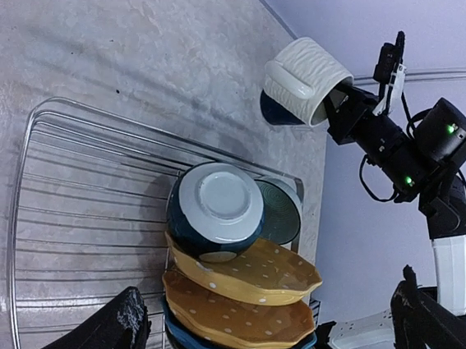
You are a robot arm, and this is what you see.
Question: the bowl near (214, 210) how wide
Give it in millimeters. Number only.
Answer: 103

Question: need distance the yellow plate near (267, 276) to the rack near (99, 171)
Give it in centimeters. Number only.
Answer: 22.7

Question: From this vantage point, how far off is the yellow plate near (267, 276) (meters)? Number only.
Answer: 0.322

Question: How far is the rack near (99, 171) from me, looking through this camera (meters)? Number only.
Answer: 0.289

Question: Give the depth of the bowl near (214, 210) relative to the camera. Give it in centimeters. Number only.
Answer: 28.0

